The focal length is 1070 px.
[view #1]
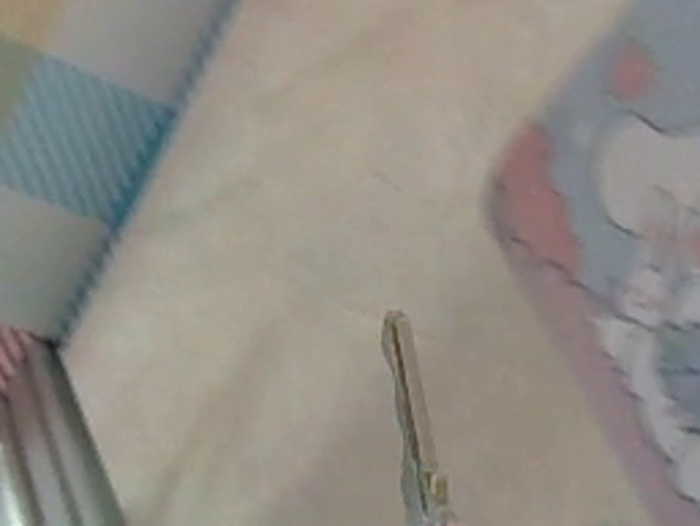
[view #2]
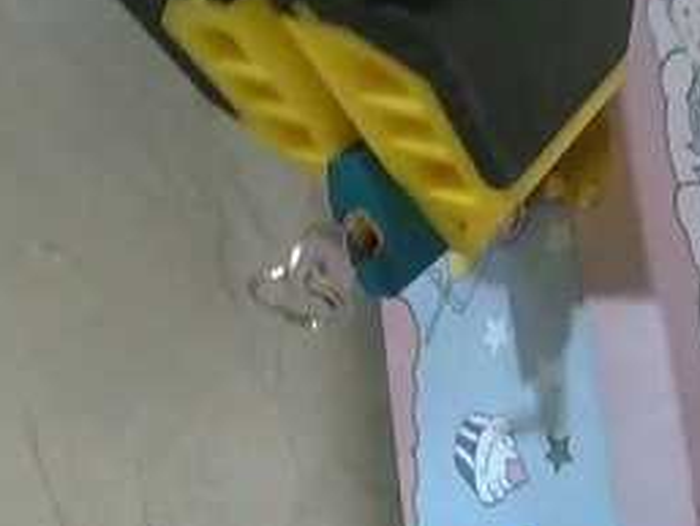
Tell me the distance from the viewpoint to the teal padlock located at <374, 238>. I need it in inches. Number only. 6.8
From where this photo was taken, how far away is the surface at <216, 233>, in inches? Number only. 9.0
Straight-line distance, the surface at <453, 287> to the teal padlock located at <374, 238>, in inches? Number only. 1.7
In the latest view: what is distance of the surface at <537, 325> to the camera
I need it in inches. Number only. 7.6
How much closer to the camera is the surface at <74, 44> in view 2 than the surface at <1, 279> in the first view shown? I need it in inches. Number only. 19.1
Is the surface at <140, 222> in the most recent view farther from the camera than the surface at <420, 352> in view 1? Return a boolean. false
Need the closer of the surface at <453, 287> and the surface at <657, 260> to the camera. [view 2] surface at <657, 260>
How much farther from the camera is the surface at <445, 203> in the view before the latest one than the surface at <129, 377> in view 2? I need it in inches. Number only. 7.5
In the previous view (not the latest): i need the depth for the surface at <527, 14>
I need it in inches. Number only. 15.7
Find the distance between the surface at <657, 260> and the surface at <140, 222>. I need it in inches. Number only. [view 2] 4.1
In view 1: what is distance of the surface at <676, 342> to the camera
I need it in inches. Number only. 7.9
